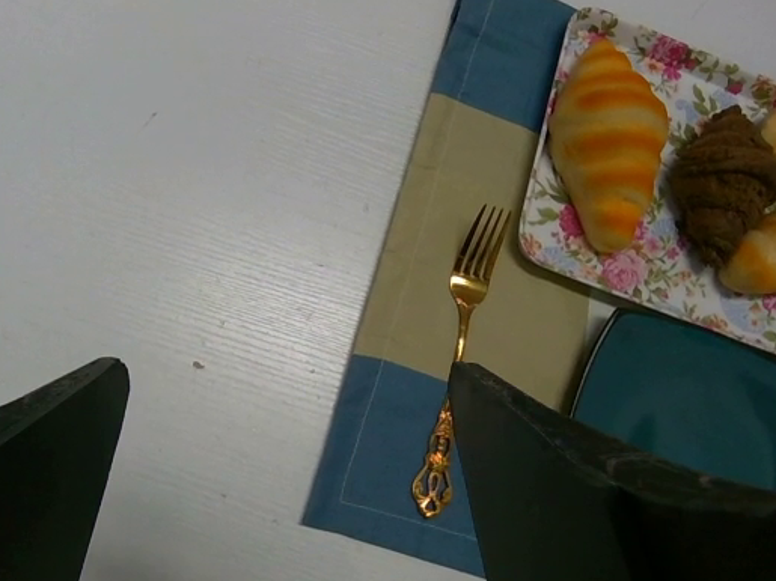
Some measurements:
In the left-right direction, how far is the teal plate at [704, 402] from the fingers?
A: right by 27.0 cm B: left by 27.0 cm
A
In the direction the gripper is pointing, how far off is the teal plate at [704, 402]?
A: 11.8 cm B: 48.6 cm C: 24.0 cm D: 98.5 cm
A
